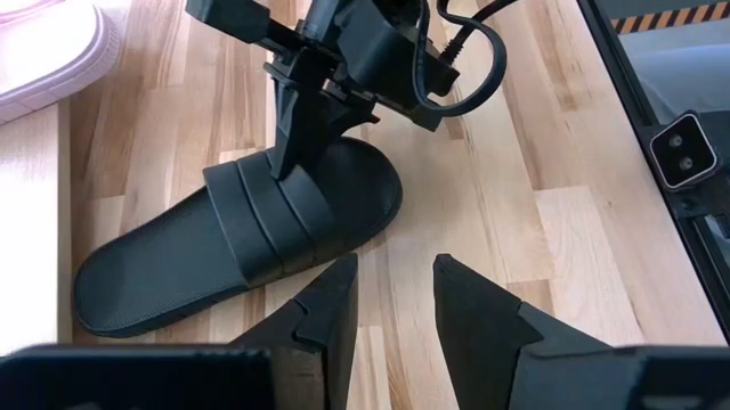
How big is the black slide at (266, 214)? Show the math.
Actual span: about 26.4 cm
Edge pixels: (74, 291), (391, 165)
Span in the image = sqrt((391 - 74)^2 + (291 - 165)^2) = 341 px
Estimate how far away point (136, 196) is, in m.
0.334
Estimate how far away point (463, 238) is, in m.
0.291
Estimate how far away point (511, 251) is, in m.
0.284
